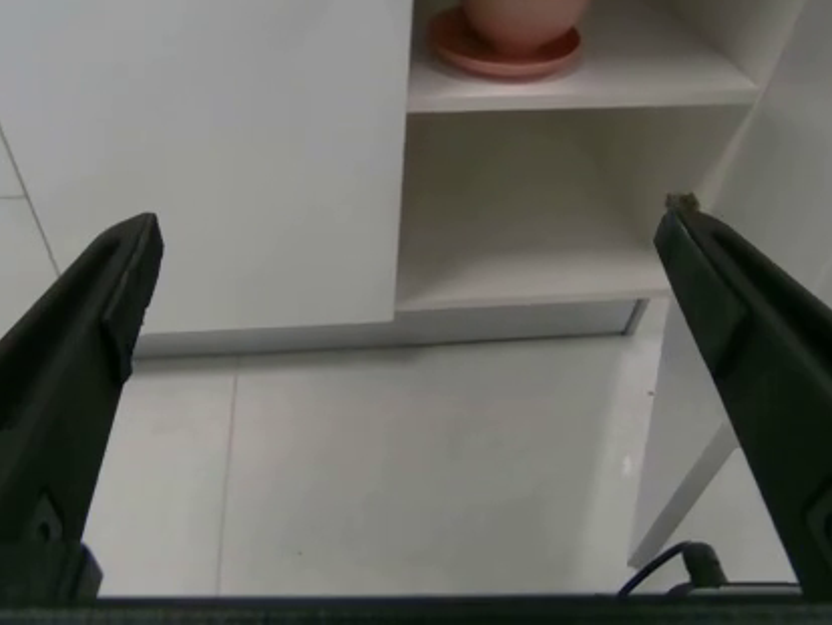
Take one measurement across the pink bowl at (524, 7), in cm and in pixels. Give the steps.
True size ≈ 12.3 cm
Endpoints: (463, 7), (585, 7)
Apparent size = 585 - 463 = 122 px
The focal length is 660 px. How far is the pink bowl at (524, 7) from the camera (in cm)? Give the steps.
Distance = focal length * true size / apparent size = 660 * 12.3 / 122 = 66.5 cm
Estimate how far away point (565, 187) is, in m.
0.978
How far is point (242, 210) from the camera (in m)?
0.689
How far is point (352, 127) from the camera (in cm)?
63.7
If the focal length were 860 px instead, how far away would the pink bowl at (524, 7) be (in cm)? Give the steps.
Distance = focal length * true size / apparent size = 860 * 12.3 / 122 = 86.7 cm
